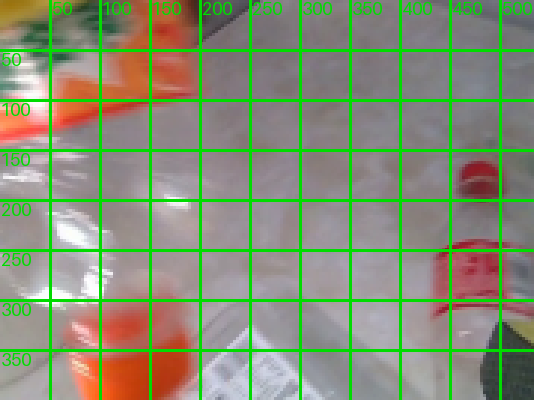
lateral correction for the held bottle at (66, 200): Left
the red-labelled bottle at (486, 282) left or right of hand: Right
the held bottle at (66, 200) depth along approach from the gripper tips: 1.4in
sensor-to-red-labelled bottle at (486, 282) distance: 12.5in
